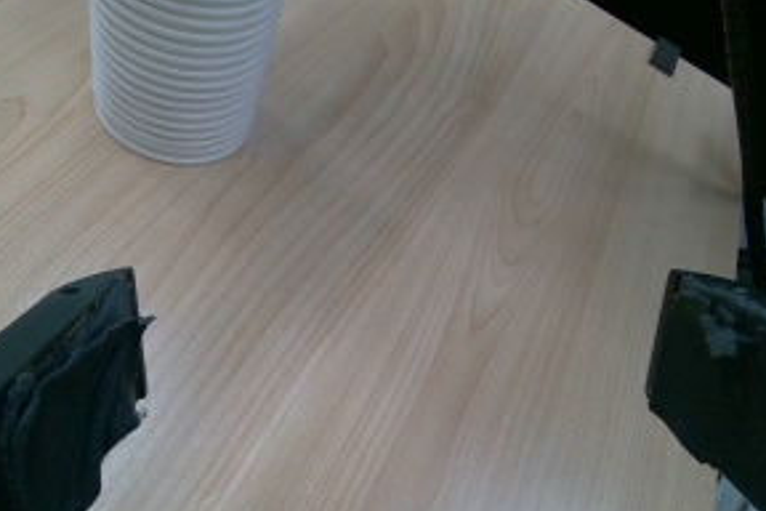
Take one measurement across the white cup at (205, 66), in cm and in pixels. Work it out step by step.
Real size ≈ 6.9 cm
Edges: (94, 66), (267, 66)
Apparent size = 267 − 94 = 173 px
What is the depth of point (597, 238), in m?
0.31
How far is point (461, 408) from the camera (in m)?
0.23
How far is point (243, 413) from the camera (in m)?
0.21
